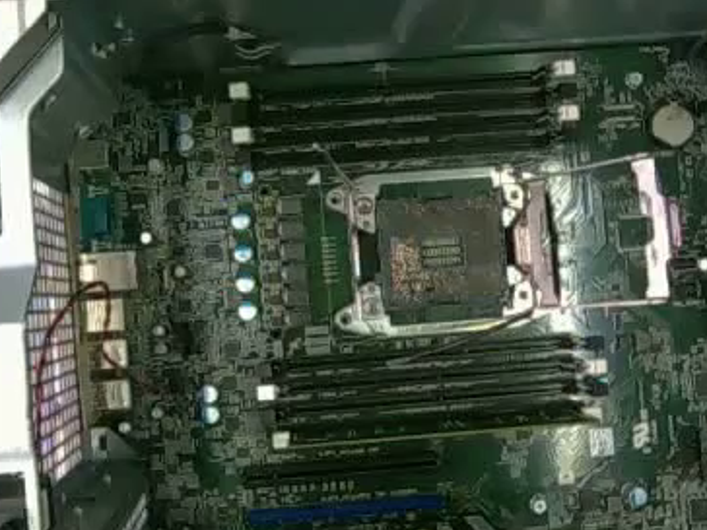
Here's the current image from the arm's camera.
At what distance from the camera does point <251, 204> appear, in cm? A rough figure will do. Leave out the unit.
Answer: 36
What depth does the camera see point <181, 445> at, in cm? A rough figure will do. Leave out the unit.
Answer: 35
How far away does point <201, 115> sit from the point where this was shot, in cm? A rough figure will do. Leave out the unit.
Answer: 36
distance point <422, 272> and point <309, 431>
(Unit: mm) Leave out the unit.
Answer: 90
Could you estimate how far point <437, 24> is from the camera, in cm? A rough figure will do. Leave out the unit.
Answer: 33
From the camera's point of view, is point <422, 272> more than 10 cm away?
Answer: yes
